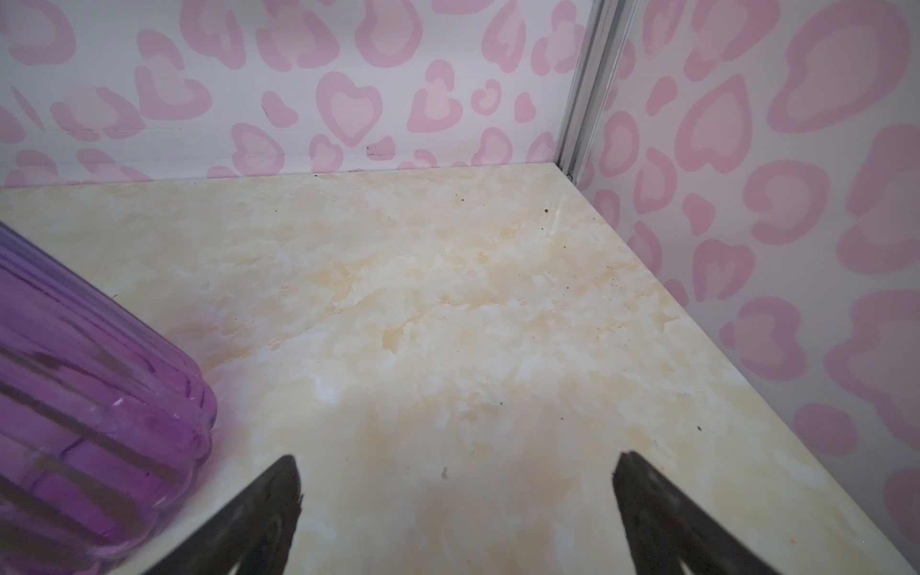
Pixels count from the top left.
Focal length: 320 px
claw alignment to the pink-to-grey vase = Left by 126 millimeters, then up by 2 millimeters
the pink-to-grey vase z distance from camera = 116 millimeters
